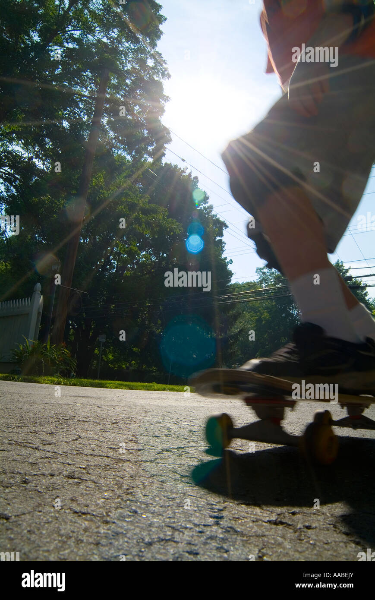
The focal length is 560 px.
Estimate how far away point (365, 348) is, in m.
0.812
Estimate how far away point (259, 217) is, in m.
0.861
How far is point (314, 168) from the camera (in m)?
0.856
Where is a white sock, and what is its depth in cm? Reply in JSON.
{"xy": [324, 304], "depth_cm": 83.9}
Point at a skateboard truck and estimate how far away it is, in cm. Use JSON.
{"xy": [275, 434], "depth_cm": 81.8}
